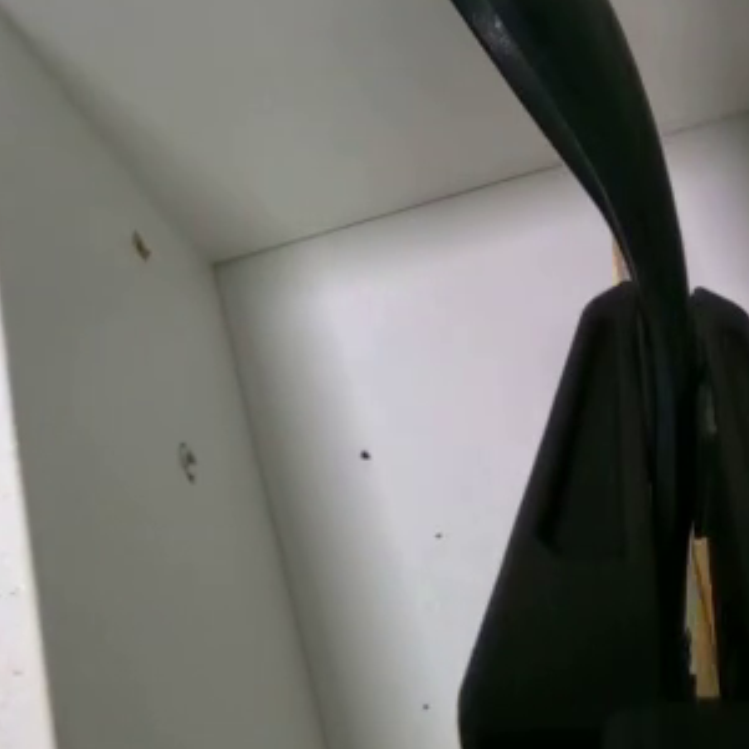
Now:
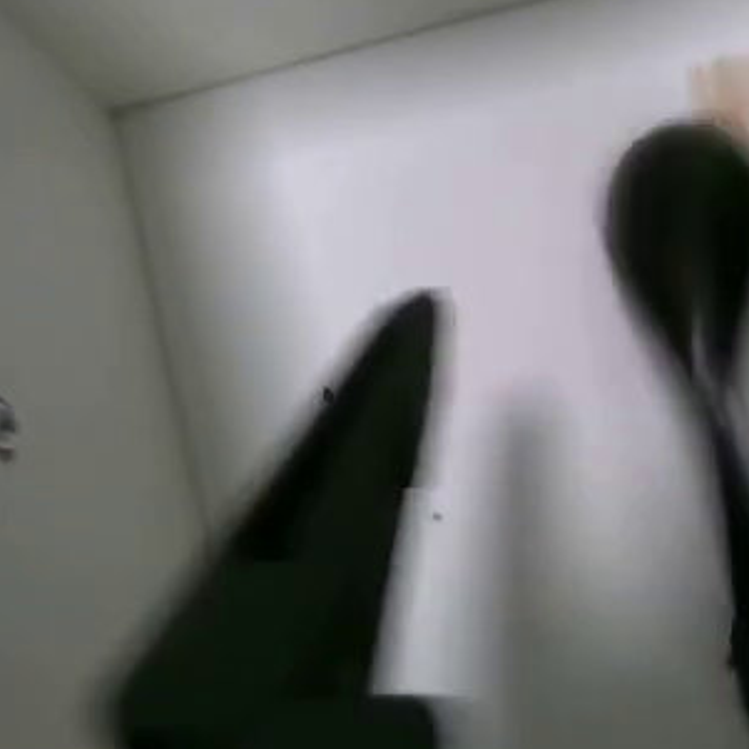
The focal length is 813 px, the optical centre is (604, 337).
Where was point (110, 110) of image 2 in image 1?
[213, 264]
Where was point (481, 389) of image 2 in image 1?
[468, 449]
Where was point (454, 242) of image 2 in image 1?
[447, 349]
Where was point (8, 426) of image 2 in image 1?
[191, 460]
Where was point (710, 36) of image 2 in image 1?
hidden
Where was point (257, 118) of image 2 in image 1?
[310, 267]
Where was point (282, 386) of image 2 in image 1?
[328, 452]
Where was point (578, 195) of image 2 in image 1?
[533, 314]
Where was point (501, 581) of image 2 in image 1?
[483, 581]
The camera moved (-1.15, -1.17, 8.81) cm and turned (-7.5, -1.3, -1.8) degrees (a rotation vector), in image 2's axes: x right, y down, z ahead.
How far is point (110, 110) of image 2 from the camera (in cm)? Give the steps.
Same point in image 1: (213, 264)
Lens distortion: small
With the camera's turn undone = (213, 264) rotated by (7.5, 1.3, 1.8) degrees = (232, 144)
Shift in x = 232 - 110 = 122 px
Pixels from centre = 232 - 604 = -372 px
Depth = (focal length * move right - pixels from centre * move ahead) / shift = (813 * (-1.15) - (-372) * 8.81) / 122 = (-934.95 - (-3277.32)) / 122 = 2342.37 / 122 = 19.2 cm
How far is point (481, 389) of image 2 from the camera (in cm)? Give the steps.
Same point in image 1: (468, 449)
Lens distortion: small
With the camera's turn undone = (468, 449) rotated by (7.5, 1.3, 1.8) degrees = (486, 338)
Shift in y = 338 - 389 = -51 px
Pixels from centre = 338 - 337 = 1 px
Depth = (focal length * move down - pixels from centre * move ahead) / shift = (813 * (-1.17) - 1 * 8.81) / (-51) = (-951.21 - 8.81) / (-51) = -960.02 / (-51) = 18.8 cm
